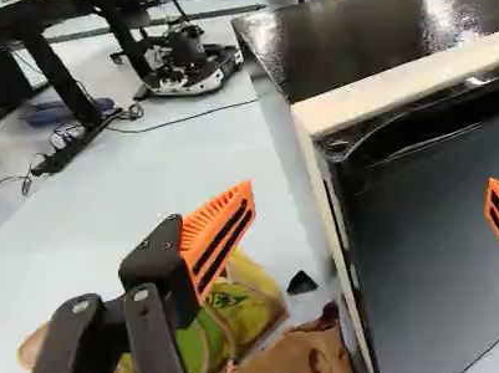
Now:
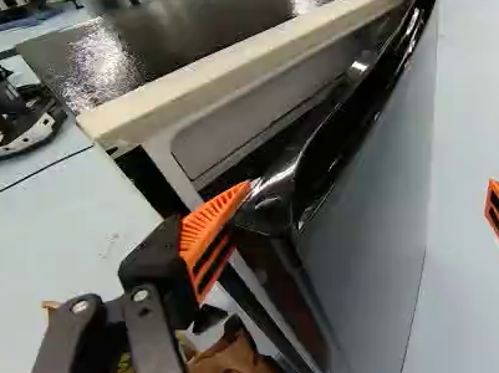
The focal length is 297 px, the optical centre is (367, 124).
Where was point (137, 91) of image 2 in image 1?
[344, 92]
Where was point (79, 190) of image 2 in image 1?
[228, 137]
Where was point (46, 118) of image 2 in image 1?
[218, 73]
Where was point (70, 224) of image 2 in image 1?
[217, 162]
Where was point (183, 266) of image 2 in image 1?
on the gripper
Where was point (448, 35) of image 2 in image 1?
out of view
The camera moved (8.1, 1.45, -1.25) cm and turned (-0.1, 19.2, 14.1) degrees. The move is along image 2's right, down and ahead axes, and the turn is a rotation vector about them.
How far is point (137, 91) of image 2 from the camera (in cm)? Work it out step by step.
Same point in image 1: (344, 92)
Lens distortion: small
Corrected for the turn = (344, 92) rotated by (0.1, -19.2, -14.1) degrees = (230, 109)
Parallax in x = 230 − 137 = 93 px
Pixels from centre = 230 − 367 = -137 px
Depth = (focal length × move right − pixels from centre × move ahead) ÷ parallax = (297 × 8.1 − (-137) × (-1.25)) ÷ 93 = (2405.7 − 171.25) ÷ 93 = 2234.45 ÷ 93 = 24.0 cm
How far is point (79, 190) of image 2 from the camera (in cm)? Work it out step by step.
Same point in image 1: (228, 137)
Lens distortion: too large to triangulate
Estimated depth ≈ 124.6 cm
